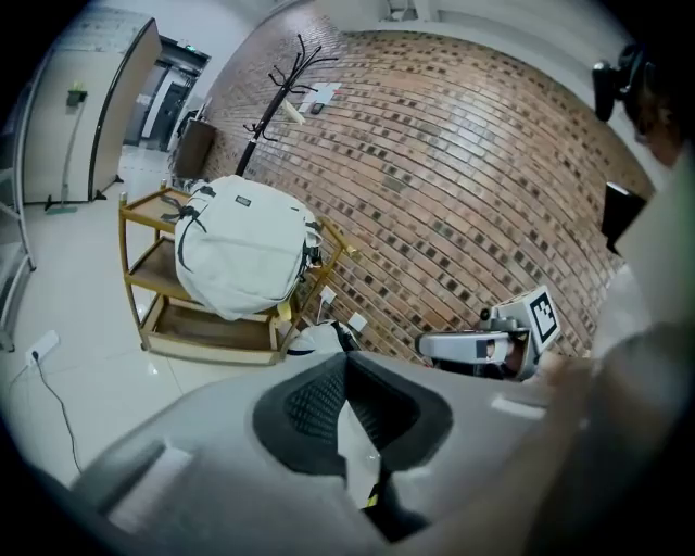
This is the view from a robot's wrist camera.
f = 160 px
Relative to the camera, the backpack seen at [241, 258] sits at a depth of 13.3 inches.
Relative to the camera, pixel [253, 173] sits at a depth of 48.4 inches.
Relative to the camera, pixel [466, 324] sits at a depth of 25.9 inches.
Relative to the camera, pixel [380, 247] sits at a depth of 32.1 inches.
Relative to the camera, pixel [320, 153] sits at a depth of 35.6 inches.
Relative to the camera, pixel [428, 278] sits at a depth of 28.6 inches.
